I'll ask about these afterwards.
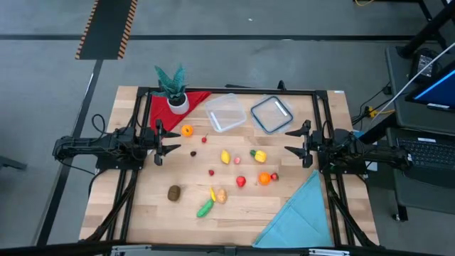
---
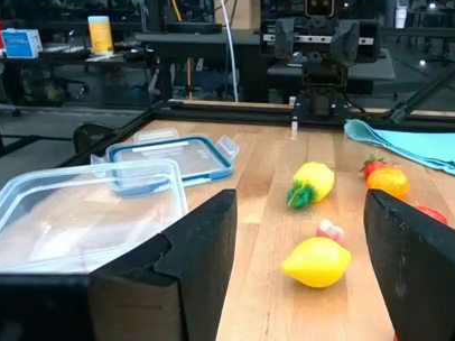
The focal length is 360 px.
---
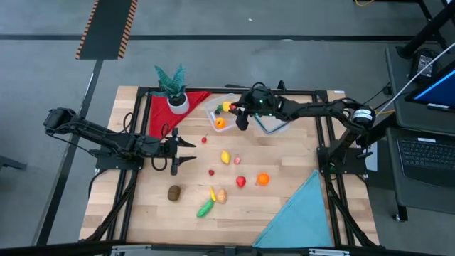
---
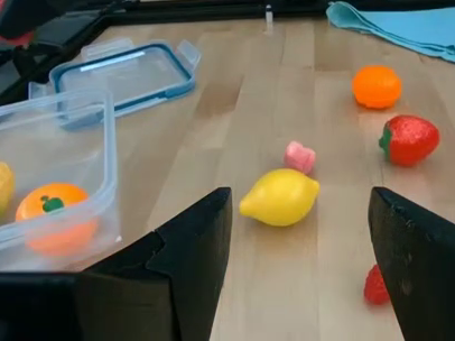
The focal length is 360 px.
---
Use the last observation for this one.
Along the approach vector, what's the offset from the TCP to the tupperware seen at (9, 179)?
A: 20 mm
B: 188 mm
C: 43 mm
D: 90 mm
B: 188 mm
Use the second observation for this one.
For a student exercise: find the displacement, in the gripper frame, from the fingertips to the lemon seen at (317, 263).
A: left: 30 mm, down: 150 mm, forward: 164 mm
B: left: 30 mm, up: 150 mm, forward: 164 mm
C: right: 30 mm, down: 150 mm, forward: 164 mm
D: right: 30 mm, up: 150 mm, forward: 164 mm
C: right: 30 mm, down: 150 mm, forward: 164 mm
